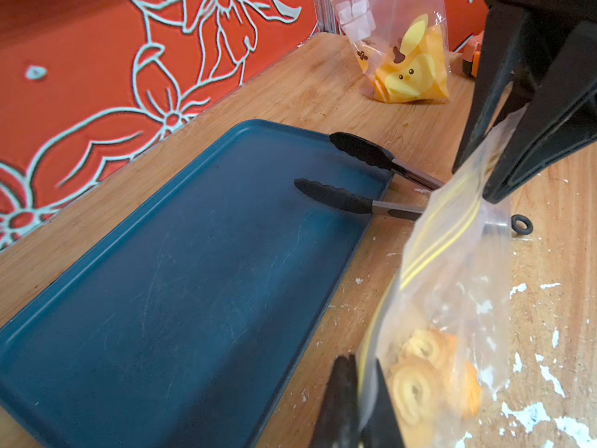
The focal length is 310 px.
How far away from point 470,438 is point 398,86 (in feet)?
1.413

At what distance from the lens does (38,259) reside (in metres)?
0.425

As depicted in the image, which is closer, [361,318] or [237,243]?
[361,318]

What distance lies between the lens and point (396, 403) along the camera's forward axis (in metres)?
0.084

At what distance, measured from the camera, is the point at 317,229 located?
35.0 cm

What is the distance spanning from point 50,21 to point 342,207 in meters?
0.413

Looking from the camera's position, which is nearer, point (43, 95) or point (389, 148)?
point (389, 148)

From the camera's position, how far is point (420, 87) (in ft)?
1.472

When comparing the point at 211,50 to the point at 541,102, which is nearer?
the point at 541,102

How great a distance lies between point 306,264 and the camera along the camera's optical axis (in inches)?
12.84

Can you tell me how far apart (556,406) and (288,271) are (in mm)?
243

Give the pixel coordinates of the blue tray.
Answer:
(181, 273)

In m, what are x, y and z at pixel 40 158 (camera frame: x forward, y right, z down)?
(0.473, -0.323, -0.083)

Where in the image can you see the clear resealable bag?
[456,273]

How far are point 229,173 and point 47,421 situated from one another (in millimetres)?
273

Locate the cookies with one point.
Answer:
[431,380]

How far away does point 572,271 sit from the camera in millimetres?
254

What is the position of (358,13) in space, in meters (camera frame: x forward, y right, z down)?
(0.459, 0.096, -0.312)

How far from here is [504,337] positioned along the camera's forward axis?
0.234 meters

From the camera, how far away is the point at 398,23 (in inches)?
17.12
